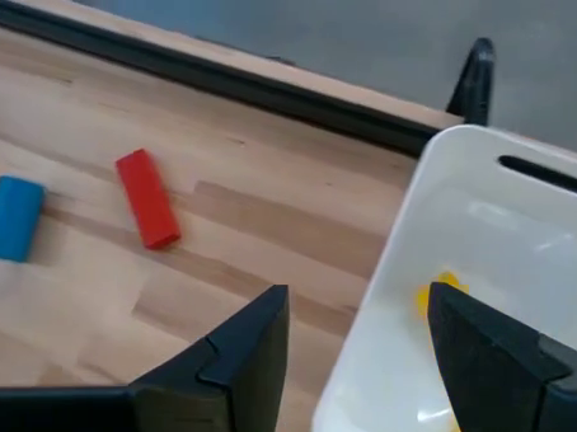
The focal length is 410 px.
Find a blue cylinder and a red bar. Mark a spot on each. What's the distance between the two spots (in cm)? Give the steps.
Blue cylinder: at (4, 243), depth ≈ 30.3 cm
Red bar: at (140, 177), depth ≈ 31.6 cm
Gap in the image plane ≈ 10.9 cm
Depth gap = 31.6 − 30.3 = 1.3 cm
Straight-line distance = √(gap in the image plane² + depth gap²) = √(10.9² + 1.3²) = 11.0 cm
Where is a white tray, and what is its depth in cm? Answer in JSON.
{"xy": [554, 253], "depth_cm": 29.0}
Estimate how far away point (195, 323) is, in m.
0.305
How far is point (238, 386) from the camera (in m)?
0.062
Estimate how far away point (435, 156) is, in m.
0.247
